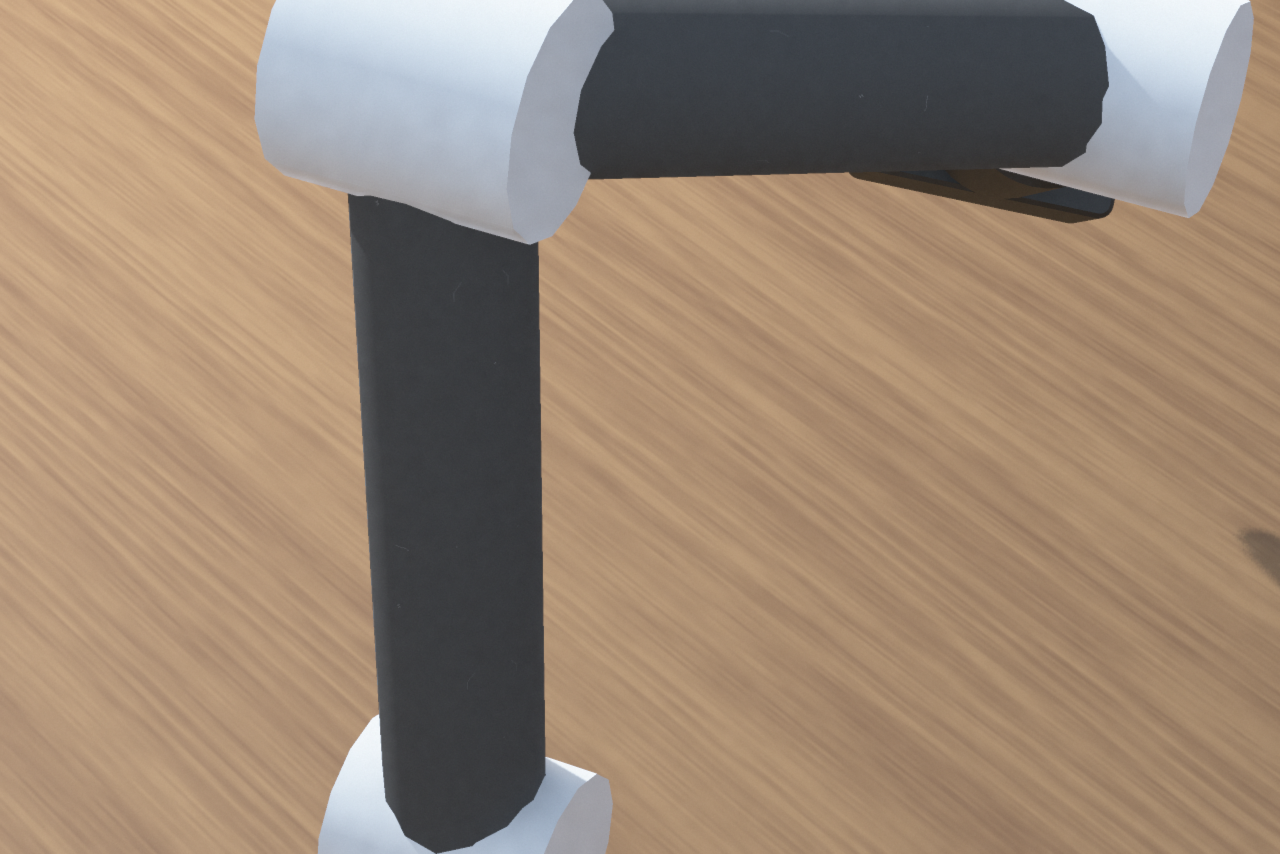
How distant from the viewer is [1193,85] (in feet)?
3.007

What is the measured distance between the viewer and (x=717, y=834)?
1158mm

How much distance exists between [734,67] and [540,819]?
0.250m

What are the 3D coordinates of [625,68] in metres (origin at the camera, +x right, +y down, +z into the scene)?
(-0.004, -0.091, 0.830)

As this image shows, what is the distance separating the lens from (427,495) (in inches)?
34.80

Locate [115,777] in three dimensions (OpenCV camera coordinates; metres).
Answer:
(-0.188, 0.126, 1.175)

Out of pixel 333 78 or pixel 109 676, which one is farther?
pixel 109 676

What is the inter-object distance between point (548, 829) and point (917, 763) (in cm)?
25.0

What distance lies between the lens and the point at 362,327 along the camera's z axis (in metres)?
0.862

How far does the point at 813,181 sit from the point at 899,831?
0.394 metres

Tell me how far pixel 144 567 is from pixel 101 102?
0.320 meters

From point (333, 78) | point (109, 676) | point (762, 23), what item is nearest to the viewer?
point (333, 78)

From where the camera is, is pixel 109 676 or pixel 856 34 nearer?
pixel 856 34

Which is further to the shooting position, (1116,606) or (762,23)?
(1116,606)

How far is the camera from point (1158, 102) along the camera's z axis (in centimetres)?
91.9

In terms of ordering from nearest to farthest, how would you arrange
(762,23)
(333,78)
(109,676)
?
(333,78)
(762,23)
(109,676)

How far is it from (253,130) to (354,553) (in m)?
0.292

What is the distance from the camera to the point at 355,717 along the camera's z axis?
1.200 m

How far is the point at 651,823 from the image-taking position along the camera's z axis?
1.161 metres

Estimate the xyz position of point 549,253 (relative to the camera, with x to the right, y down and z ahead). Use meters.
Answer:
(-0.039, -0.075, 1.418)

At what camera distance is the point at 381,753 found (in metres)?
0.985

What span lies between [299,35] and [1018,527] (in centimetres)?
55.1

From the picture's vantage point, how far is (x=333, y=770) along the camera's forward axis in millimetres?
1179
